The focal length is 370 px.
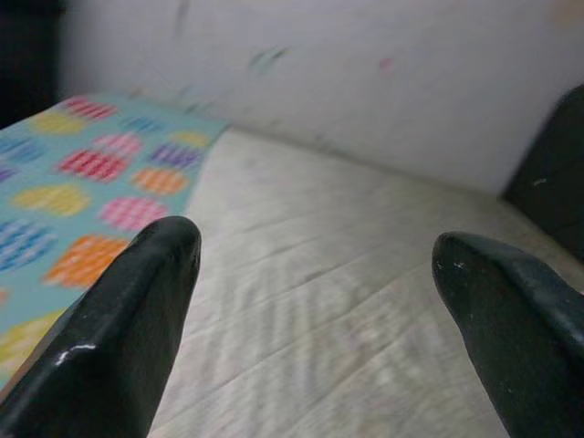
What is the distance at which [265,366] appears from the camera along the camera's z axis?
0.522 m

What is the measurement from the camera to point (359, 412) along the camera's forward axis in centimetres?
50.0

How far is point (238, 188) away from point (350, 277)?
1.271ft

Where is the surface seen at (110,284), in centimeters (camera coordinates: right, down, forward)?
(-3.3, 1.1, 6.6)

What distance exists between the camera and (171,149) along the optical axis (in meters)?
1.042

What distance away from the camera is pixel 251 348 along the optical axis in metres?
0.542

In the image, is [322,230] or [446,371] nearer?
[446,371]

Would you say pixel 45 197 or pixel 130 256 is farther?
pixel 45 197

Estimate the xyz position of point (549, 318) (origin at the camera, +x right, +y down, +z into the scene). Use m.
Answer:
(0.042, 0.016, 0.061)

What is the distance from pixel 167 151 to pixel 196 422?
0.769m

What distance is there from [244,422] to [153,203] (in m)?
0.508

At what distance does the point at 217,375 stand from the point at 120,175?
56.0cm

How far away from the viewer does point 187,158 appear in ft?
3.367

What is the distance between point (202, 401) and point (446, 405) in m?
0.357

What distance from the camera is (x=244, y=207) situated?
89.2cm

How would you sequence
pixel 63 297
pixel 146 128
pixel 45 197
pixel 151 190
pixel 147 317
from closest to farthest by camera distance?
pixel 147 317 → pixel 63 297 → pixel 45 197 → pixel 151 190 → pixel 146 128

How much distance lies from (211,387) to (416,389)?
30.6 centimetres

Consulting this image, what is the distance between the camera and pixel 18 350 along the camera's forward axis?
441 millimetres

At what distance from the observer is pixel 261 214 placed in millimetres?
886

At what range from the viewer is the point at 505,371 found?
0.236 feet

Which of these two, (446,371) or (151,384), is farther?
(446,371)

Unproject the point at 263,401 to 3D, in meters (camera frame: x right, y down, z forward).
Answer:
(-0.042, 0.229, 0.475)

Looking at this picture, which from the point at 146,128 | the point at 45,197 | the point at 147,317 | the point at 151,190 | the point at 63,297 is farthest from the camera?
the point at 146,128
